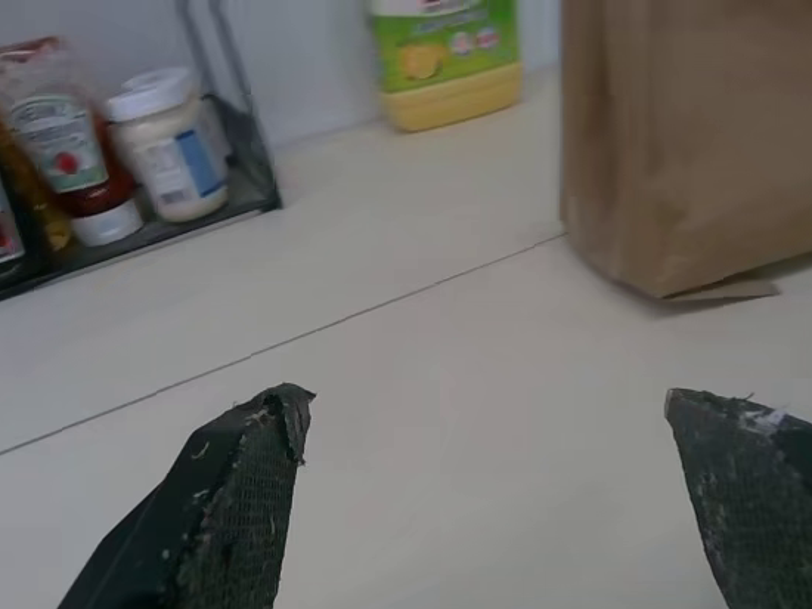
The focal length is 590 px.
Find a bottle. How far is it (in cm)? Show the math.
Position in the image: (451, 65)
Edges: (381, 66), (519, 53)
Apparent span = sqrt((519 - 381)^2 + (66 - 53)^2) = 139 px
Actual span ≈ 14.3 cm
Distance from the camera = focal length * actual span / apparent span = 590 * 14.3 / 139 = 60.7 cm
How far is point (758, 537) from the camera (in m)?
0.075
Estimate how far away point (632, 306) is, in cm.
27.8
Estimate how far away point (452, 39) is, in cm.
55.7
